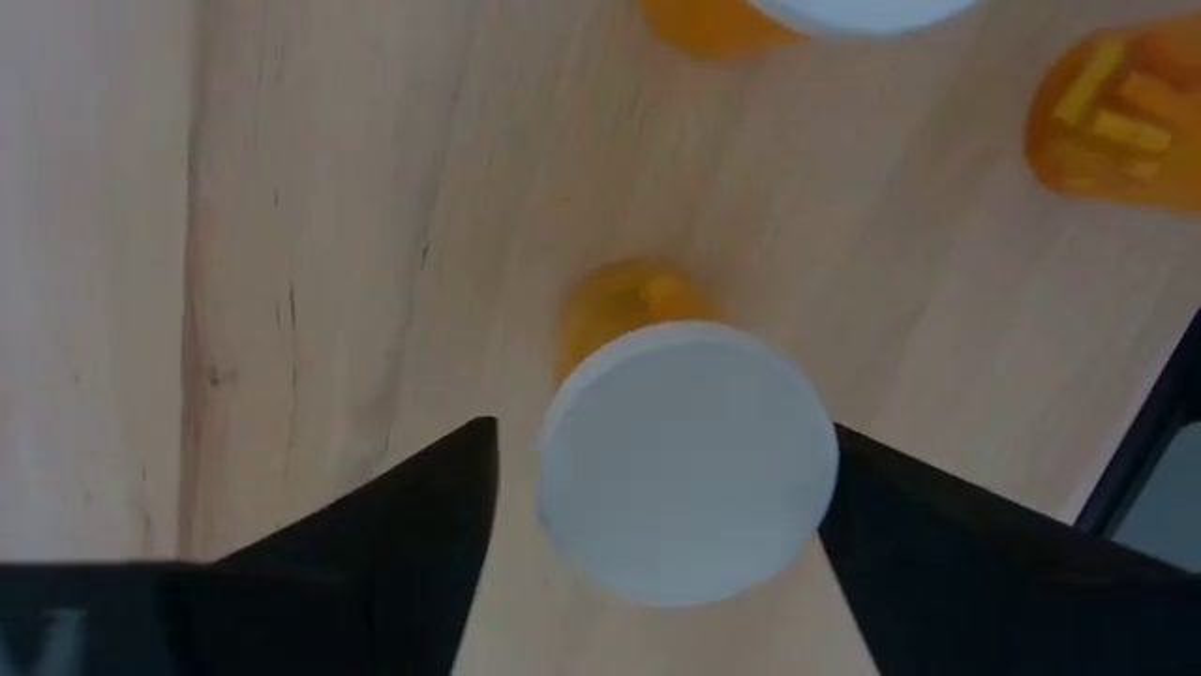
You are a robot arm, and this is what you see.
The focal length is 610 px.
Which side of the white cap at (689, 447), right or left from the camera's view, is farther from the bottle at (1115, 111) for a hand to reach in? Left
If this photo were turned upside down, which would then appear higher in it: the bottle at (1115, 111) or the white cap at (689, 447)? The white cap
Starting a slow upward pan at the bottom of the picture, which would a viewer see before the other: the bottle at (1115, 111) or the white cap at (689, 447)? The white cap
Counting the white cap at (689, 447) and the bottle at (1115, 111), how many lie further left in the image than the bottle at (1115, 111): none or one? One
